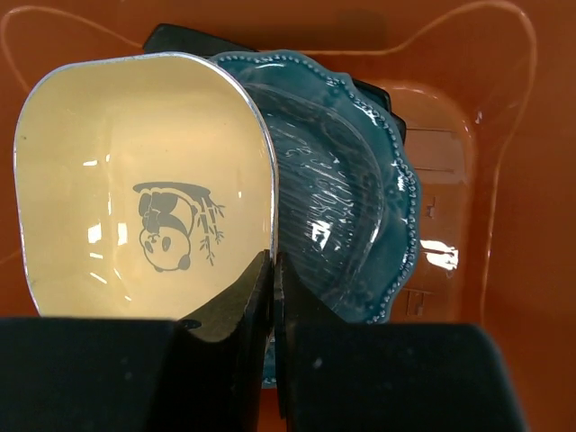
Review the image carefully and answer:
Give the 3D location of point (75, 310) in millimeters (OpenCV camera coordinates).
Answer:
(-115, 48, 188)

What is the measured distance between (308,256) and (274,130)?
0.082 m

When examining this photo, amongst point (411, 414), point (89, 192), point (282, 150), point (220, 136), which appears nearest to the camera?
point (411, 414)

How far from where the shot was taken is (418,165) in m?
0.278

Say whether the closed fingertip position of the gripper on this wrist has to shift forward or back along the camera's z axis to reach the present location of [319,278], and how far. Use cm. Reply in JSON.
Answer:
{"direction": "forward", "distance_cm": 6.6}

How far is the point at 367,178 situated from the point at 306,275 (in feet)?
0.227

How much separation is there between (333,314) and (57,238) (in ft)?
0.557

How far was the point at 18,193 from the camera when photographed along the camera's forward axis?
17.3cm

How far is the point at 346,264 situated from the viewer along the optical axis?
211 millimetres

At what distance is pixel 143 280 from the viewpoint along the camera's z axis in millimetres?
195

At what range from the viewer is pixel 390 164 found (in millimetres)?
201

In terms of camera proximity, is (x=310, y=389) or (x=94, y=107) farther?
(x=94, y=107)

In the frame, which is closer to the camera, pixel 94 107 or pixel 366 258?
pixel 94 107

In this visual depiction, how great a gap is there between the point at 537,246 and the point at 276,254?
0.127 metres

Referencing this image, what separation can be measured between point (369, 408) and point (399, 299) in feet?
0.857

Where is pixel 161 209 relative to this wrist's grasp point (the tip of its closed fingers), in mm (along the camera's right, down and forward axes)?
(-60, -23, 36)

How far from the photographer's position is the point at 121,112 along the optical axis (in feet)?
0.586

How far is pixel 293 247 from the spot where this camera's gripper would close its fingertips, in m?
0.070

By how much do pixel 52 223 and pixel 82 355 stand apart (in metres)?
0.187

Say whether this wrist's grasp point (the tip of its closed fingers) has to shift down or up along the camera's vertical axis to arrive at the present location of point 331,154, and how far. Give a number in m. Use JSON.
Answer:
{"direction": "up", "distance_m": 0.057}

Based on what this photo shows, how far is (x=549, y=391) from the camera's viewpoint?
0.143m

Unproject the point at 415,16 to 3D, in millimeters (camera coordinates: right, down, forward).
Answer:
(77, -124, 211)

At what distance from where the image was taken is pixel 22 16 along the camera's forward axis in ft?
0.808

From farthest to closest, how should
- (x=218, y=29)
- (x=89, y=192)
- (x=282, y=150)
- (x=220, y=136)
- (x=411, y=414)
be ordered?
(x=218, y=29) > (x=282, y=150) > (x=89, y=192) > (x=220, y=136) > (x=411, y=414)

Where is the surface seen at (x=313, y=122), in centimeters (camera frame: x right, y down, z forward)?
(1.5, -6.0, 21.3)

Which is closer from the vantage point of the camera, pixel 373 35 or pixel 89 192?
pixel 89 192

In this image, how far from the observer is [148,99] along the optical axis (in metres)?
0.170
